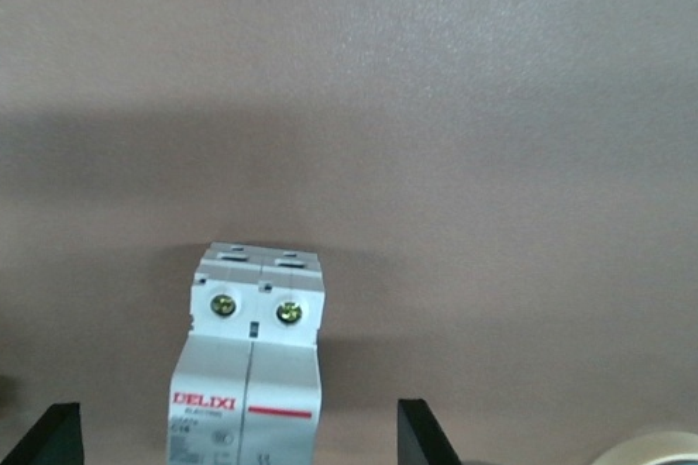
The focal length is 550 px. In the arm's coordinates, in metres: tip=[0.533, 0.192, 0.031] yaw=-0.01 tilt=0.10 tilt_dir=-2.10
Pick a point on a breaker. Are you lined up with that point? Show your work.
Breaker: pixel (246, 393)
Where the gripper would land: (239, 412)
Offset right in the picture ≈ 0.005 m
Offset up in the picture ≈ 0.023 m
Picture right, in the arm's axes = (cos(yaw), sin(yaw)) = (cos(-0.01), sin(-0.01)) = (1.000, -0.010)
Picture up, in the arm's axes = (-sin(yaw), cos(yaw)) = (0.010, 1.000)
Move = offset right · picture right + offset up · picture up = 0.005 · (1.000, -0.010) + 0.023 · (0.010, 1.000) = (0.005, 0.023) m
Target = tip + move = (0.533, 0.192) + (0.005, 0.023) = (0.538, 0.215) m
Distance to move = √(0.005² + 0.023²) = 0.024 m
Lined up (within 0.02 m)? 0.024 ≥ 0.02, so no
